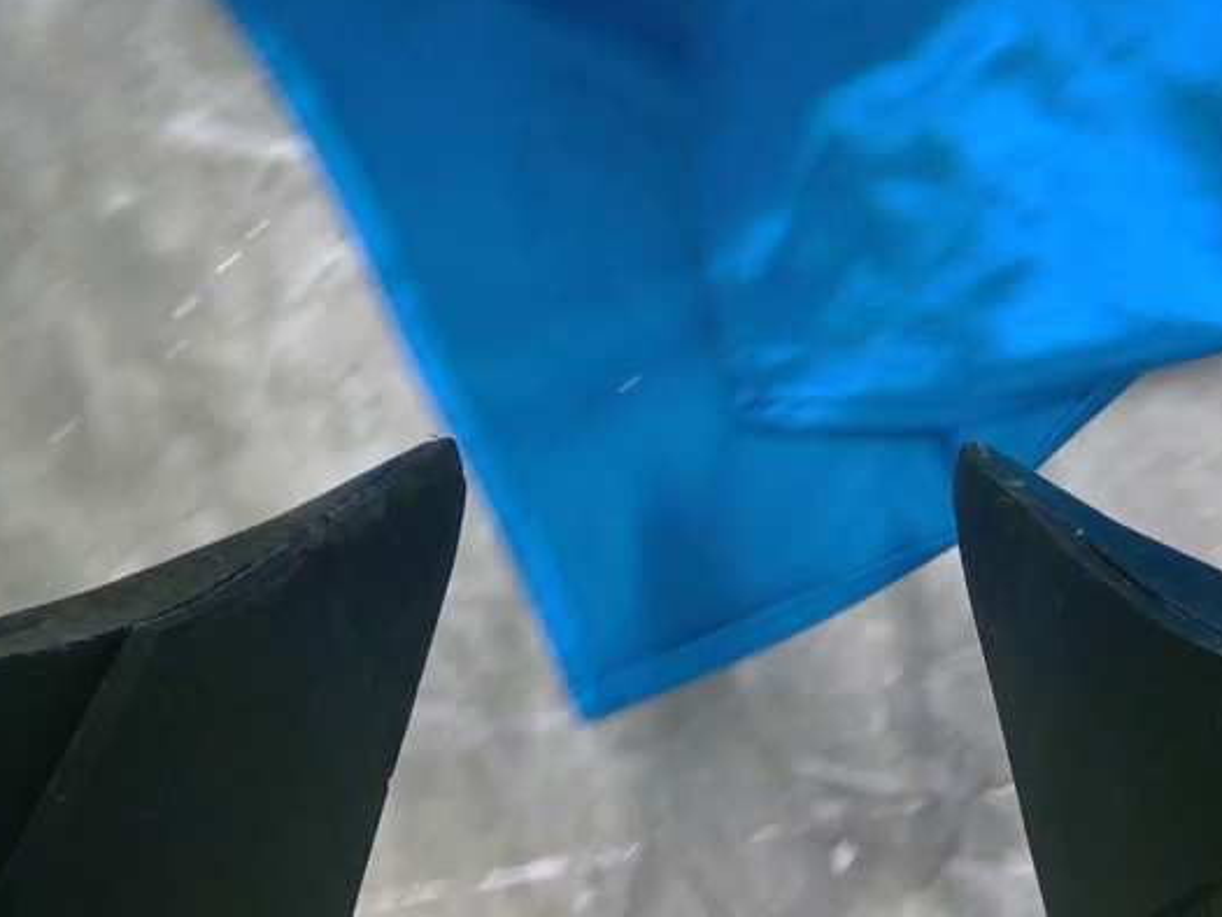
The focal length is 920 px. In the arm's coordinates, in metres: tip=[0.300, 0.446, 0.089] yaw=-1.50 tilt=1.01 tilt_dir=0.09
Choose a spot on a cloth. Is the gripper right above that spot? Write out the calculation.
Cloth: pixel (797, 147)
Going straight down, the gripper lands at: (727, 471)
Gap right in the image ≈ 0.017 m
Gap up in the image ≈ 0.074 m
Image right, in the arm's axes = (cos(yaw), sin(yaw)) = (cos(-1.50), sin(-1.50)) = (0.071, -0.997)
Image up, in the arm's axes = (-sin(yaw), cos(yaw)) = (0.997, 0.071)
Move = gap right · image right + gap up · image up = 0.017 · (0.071, -0.997) + 0.074 · (0.997, 0.071) = (0.075, -0.012) m
New position = tip + move = (0.300, 0.446) + (0.075, -0.012) = (0.375, 0.434) m
Length of the move = √(0.075² + (-0.012)²) = 0.076 m
Lined up (within 0.02 m)? 0.076 ≥ 0.02, so no
